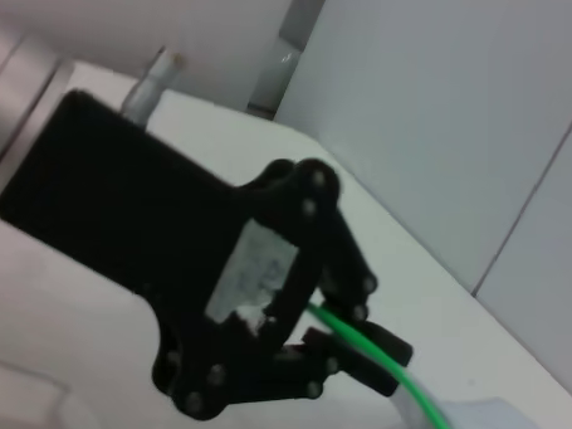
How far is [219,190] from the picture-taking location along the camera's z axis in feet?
0.601

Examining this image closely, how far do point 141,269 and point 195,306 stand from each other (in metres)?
0.017

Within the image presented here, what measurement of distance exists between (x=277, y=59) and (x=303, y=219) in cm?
59.2

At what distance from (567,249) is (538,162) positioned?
2.50 inches

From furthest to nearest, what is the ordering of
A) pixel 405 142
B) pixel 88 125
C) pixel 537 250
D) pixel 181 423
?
pixel 405 142 > pixel 537 250 > pixel 181 423 > pixel 88 125

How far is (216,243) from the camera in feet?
0.607

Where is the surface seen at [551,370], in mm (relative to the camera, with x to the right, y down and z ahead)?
(172, 101, 497)

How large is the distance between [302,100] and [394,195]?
0.186m

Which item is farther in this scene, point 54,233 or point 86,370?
point 86,370

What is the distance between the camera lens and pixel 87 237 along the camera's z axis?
0.563ft

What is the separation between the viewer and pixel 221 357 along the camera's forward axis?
0.626 ft

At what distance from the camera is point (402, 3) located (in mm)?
656

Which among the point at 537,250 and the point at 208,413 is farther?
the point at 537,250

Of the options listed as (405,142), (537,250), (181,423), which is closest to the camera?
(181,423)

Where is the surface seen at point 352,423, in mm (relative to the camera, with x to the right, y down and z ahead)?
(28, 87, 322)

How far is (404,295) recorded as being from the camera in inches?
19.40

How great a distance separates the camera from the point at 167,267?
18.0cm

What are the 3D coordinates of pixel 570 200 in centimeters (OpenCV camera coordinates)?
(18.6, -0.9, 49.6)

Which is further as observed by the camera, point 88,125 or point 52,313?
point 52,313

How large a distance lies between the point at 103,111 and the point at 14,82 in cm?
2.0

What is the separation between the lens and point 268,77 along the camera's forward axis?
2.534 ft

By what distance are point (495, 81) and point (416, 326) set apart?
8.26 inches

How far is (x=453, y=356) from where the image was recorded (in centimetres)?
44.1
